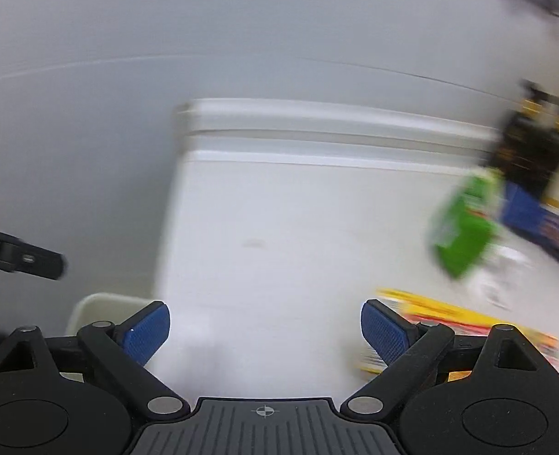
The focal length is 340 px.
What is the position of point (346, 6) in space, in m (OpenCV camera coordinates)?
(0.066, -0.210, 0.276)

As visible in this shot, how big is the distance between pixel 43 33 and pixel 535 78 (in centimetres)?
58.1

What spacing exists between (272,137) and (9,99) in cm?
31.3

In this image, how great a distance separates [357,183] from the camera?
35.5cm

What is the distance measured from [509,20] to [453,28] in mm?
84

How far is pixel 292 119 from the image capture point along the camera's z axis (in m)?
0.347

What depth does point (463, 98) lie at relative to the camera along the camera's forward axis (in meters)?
0.353

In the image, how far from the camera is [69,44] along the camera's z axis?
26.1cm

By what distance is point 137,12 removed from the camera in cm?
25.6

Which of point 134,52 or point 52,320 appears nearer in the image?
point 134,52

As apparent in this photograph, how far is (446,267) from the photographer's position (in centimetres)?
28.2

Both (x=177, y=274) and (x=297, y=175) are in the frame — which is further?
(x=297, y=175)

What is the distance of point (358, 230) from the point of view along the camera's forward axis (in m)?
0.304

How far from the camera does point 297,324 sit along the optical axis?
0.230m

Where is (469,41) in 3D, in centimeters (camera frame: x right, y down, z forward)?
(21.5, -20.5, 30.2)

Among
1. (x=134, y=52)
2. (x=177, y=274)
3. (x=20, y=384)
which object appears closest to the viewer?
(x=20, y=384)

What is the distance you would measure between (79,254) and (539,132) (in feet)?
2.155

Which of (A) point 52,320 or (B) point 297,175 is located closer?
(B) point 297,175

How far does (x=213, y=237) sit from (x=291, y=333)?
4.07 inches

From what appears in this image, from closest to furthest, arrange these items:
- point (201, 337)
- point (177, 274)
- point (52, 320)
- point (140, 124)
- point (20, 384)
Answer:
1. point (20, 384)
2. point (201, 337)
3. point (177, 274)
4. point (140, 124)
5. point (52, 320)

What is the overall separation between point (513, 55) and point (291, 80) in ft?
0.923

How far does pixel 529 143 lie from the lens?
32.4 cm

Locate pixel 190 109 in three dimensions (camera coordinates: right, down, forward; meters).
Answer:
(-0.090, -0.120, 0.328)
